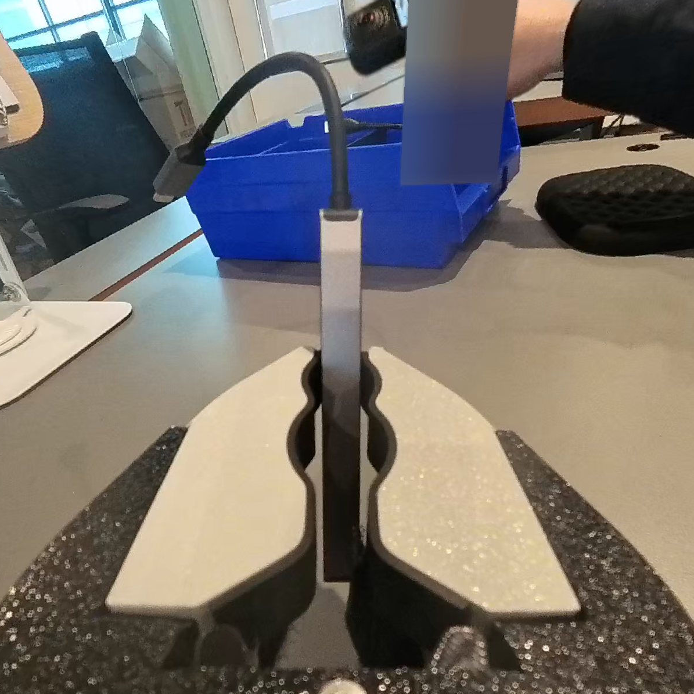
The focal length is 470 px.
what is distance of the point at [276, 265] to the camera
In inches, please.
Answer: 18.8
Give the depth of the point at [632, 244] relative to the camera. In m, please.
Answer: 0.369
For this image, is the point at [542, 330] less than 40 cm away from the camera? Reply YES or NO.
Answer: YES
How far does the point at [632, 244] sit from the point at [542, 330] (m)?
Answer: 0.131
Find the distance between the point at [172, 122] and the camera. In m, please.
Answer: 3.982
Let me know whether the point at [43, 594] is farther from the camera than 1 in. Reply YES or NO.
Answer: YES
